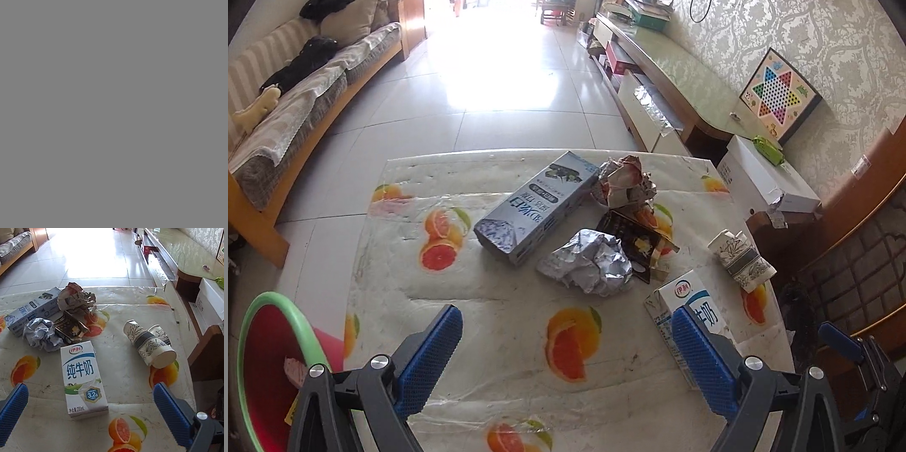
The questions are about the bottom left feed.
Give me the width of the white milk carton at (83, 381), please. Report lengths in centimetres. 5.2 cm
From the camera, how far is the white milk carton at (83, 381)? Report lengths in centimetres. 20.2 cm
